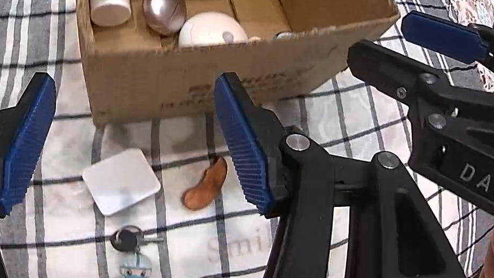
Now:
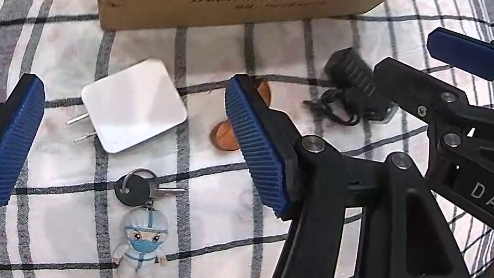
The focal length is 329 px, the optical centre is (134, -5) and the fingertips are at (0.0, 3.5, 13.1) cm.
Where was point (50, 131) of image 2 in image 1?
[59, 201]
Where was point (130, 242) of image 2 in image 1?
out of view
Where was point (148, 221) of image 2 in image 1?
[136, 262]
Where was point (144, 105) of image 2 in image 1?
[129, 180]
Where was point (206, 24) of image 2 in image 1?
[175, 116]
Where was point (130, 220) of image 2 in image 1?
[123, 262]
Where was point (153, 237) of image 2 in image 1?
[140, 272]
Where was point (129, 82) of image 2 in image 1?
[117, 165]
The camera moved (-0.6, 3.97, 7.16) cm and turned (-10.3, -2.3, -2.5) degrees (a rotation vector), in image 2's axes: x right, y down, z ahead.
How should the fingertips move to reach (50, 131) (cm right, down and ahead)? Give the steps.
In image 1: (59, 201)
Lens distortion: too large to triangulate
Depth by eye ≈ 19.5 cm
Right of the camera ≈ -5.4 cm
Down from the camera ≈ 8.8 cm
From the fingertips = (right, down, depth) − fingertips = (-5.4, 8.8, 19.5) − (0.0, 3.5, 13.1) = (-5.4, 5.3, 6.4) cm
Between the fingers? no
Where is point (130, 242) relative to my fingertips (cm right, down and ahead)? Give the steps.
In image 1: out of view, so can't triangulate
Depth by eye ≈ 15.0 cm
Right of the camera ≈ -0.2 cm
Down from the camera ≈ 14.2 cm
From the fingertips = (right, down, depth) − fingertips = (-0.2, 14.2, 15.0) − (0.0, 3.5, 13.1) = (-0.2, 10.7, 1.9) cm
Between the fingers? no
